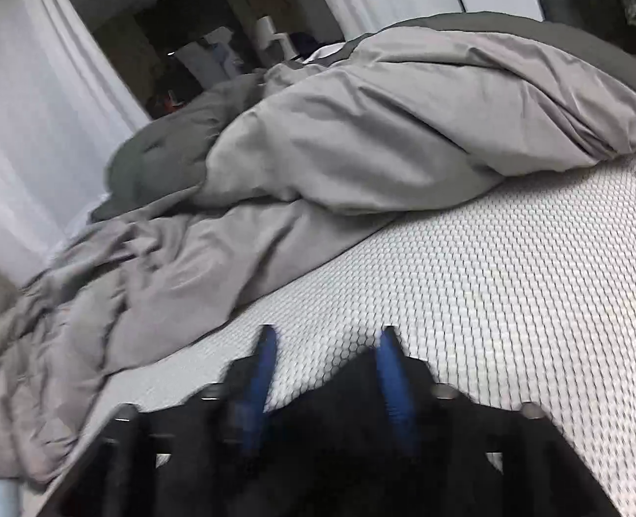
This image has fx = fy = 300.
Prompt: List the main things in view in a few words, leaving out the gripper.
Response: Grey bedding, white textured surface, white curtains.

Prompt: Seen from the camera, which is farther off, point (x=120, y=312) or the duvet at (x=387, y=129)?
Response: Point (x=120, y=312)

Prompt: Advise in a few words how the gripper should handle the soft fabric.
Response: Pinch a fold and lift gently.

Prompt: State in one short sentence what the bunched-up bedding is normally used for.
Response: It is normally used to cover a person and keep them warm in bed.

